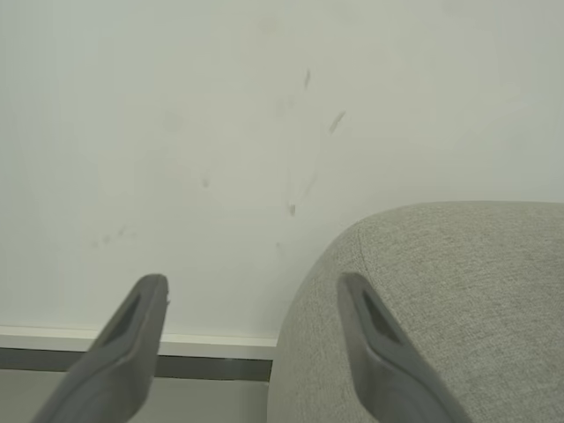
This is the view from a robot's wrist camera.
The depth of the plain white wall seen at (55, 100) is 14.8 inches.
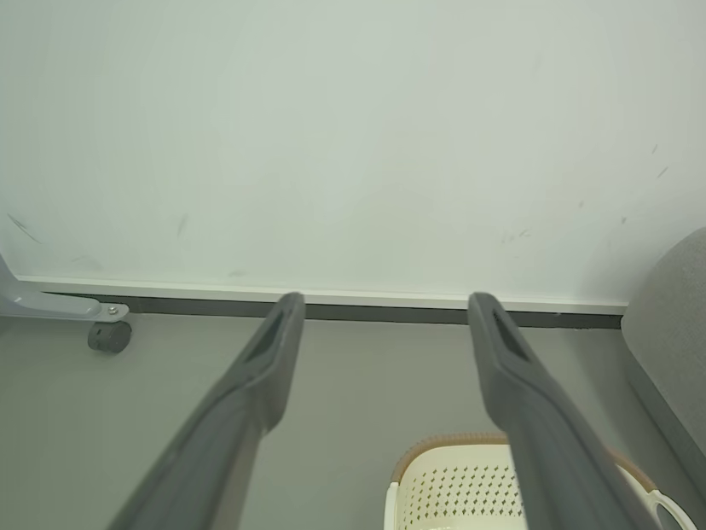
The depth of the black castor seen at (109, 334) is 25.9 inches.
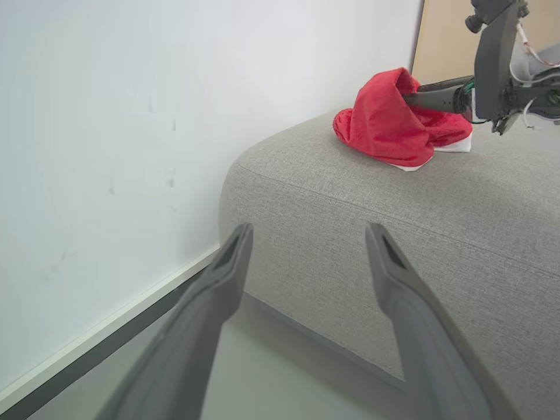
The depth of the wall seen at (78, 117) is 14.4 inches.
